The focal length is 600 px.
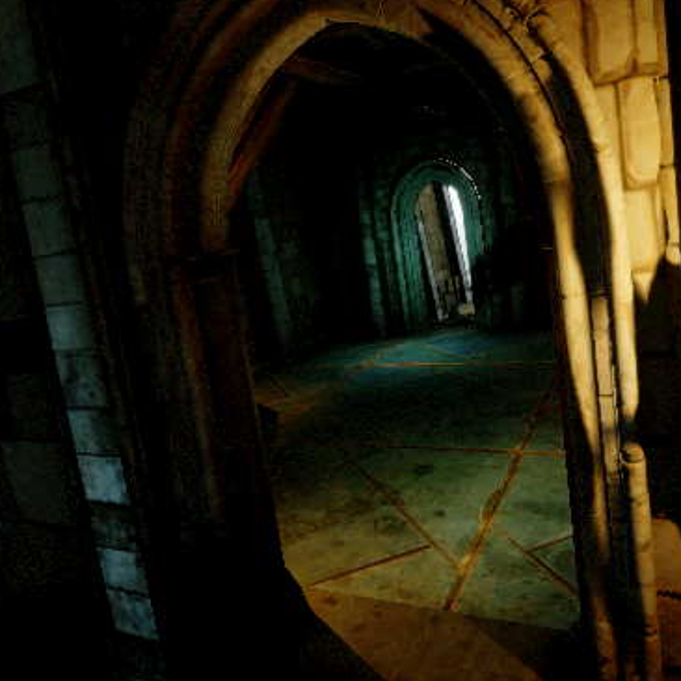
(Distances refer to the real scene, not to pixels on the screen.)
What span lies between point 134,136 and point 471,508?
497 centimetres

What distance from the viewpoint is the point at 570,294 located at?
254 cm

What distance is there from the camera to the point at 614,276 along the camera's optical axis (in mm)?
2362

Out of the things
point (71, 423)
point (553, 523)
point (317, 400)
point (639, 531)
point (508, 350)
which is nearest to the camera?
point (639, 531)

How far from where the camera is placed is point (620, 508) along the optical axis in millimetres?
2657

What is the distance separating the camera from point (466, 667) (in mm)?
3503

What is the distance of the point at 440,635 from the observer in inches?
149

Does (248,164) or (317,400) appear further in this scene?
(317,400)

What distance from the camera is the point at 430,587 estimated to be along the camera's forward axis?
17.4 feet

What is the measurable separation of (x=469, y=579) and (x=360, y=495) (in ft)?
6.87

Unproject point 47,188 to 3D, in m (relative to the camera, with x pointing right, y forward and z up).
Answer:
(-1.74, 3.62, 0.92)

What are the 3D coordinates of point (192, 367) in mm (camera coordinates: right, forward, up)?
(-888, 3704, -150)

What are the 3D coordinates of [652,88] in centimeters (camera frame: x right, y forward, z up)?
(122, 220, 99)

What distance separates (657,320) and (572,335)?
1.14 feet

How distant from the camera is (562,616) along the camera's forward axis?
465 centimetres

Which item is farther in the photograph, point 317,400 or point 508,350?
point 508,350

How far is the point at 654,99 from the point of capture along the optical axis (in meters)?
2.21

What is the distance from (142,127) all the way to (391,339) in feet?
40.2

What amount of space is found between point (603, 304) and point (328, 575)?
4180 mm

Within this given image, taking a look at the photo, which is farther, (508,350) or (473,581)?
(508,350)

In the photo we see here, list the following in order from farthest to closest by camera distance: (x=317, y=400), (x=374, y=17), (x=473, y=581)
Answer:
1. (x=317, y=400)
2. (x=473, y=581)
3. (x=374, y=17)

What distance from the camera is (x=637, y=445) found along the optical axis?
2.50m

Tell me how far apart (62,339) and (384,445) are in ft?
17.8
